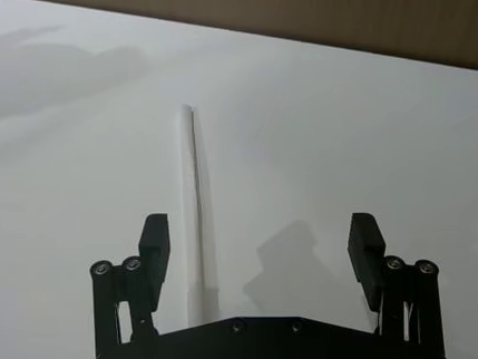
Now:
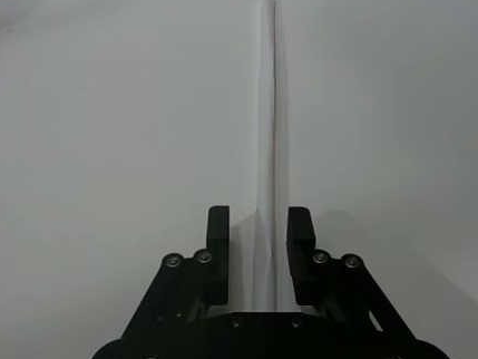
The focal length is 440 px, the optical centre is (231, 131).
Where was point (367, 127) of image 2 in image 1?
[287, 217]
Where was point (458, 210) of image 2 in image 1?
hidden
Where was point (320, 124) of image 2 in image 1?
[245, 222]
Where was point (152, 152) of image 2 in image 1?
[89, 277]
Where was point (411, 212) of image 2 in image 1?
[336, 292]
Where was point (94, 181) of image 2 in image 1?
[34, 317]
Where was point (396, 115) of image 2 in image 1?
[312, 201]
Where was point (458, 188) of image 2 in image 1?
hidden
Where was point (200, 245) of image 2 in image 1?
out of view
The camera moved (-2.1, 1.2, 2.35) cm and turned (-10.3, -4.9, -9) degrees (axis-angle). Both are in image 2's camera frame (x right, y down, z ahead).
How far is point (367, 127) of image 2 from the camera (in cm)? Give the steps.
In image 1: (287, 217)
Lens distortion: small
Without the rotation = (287, 217) rotated by (10.3, 4.9, 9) degrees = (316, 148)
Parallax in x = 316 - 367 = -51 px
Pixels from centre = 316 - 231 = 85 px
Depth = (focal length × move right - pixels from centre × move ahead) / parallax = (440 × (-2.1) - 85 × 2.35) / (-51) = (-924 - 199.75) / (-51) = -1123.75 / (-51) = 22.0 cm
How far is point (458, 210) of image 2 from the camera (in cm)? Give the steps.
In image 1: hidden, so can't triangulate
Depth by eye ≈ 19.7 cm
